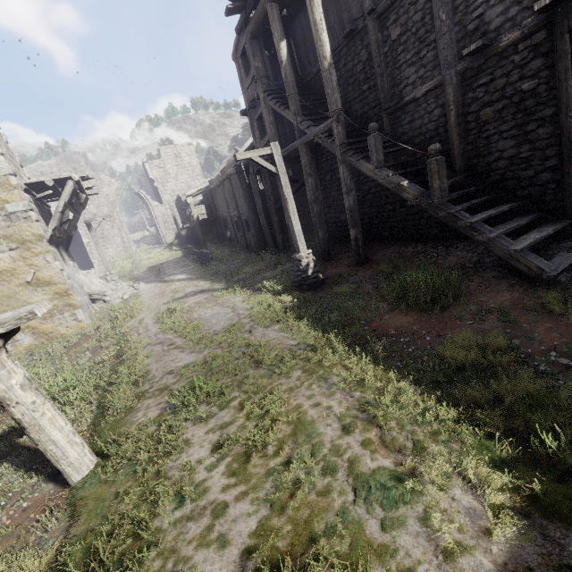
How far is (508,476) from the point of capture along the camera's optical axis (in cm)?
270

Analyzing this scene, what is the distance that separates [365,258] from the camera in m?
10.7

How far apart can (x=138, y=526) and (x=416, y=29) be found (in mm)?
12870

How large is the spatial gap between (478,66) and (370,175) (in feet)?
11.7

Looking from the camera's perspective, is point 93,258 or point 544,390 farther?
point 93,258

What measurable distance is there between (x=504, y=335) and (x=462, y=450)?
2.25 m

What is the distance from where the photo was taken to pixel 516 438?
3137 millimetres

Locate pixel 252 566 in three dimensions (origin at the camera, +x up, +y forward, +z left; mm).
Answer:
(-2510, 2562, 300)

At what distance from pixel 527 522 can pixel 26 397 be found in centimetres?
583

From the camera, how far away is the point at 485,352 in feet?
14.9

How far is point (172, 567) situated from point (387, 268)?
8.13 metres

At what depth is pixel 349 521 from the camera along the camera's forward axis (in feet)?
8.91

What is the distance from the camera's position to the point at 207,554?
9.12 ft

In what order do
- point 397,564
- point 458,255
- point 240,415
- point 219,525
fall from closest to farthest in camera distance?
point 397,564, point 219,525, point 240,415, point 458,255

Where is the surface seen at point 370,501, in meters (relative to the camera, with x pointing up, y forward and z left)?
(-2.13, 2.82, -0.83)

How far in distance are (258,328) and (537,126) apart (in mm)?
8398

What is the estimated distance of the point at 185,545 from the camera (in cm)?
292

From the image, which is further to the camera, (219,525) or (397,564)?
(219,525)

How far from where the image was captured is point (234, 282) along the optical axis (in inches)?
528

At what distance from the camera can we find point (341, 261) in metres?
12.0

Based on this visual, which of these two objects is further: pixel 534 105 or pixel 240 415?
pixel 534 105

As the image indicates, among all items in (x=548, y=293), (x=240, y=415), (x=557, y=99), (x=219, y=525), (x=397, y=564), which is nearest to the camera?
(x=397, y=564)

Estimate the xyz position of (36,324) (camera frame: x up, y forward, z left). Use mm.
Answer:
(-1558, 11461, 10010)
